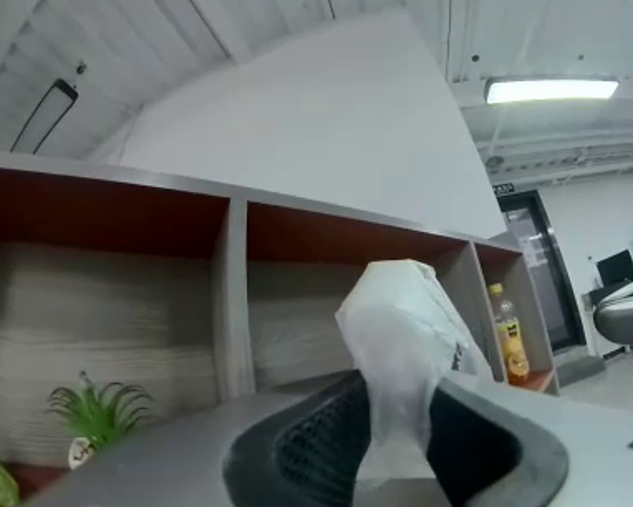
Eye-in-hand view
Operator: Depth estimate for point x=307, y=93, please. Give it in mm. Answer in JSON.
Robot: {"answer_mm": 1030}
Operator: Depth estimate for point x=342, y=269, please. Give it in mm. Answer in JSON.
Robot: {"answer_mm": 361}
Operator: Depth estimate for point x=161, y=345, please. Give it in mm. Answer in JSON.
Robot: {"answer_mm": 237}
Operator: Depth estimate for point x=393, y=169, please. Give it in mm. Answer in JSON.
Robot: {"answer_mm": 755}
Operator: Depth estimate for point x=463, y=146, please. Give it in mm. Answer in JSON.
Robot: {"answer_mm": 685}
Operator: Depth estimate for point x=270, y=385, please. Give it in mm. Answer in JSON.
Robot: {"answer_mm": 269}
